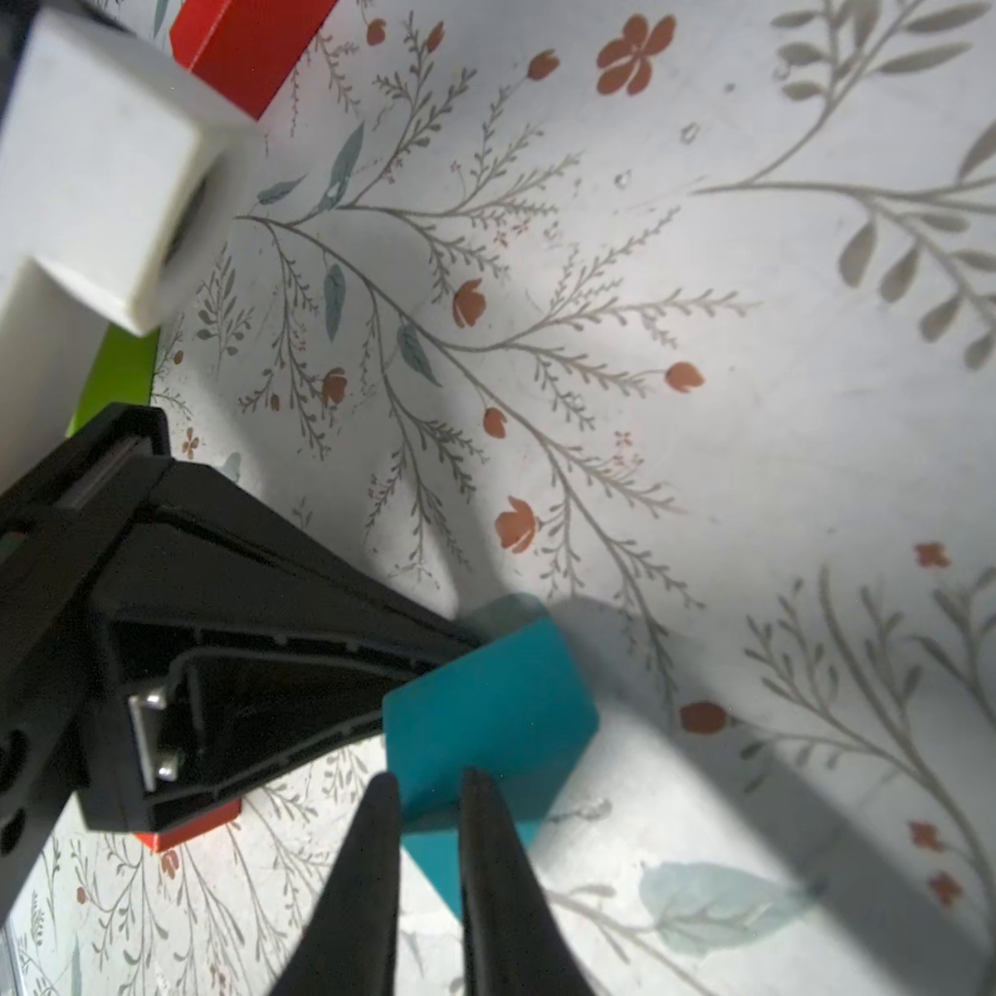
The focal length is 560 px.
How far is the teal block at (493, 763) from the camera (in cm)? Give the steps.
Real span ~ 3.9 cm
Edges: (446, 665), (531, 840)
Span in pixels = sqrt((531 - 446)**2 + (840 - 665)**2) = 195 px
Distance from the camera = focal length * real span / span in pixels = 560 * 3.9 / 195 = 11.2 cm
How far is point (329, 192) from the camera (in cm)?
18.5
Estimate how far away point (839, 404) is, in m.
0.095
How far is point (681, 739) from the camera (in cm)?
10.8
